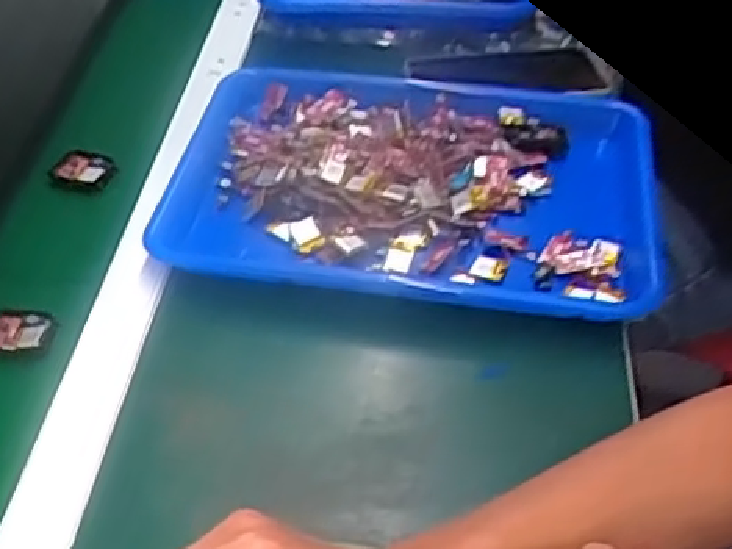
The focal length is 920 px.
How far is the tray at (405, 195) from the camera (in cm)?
66.1
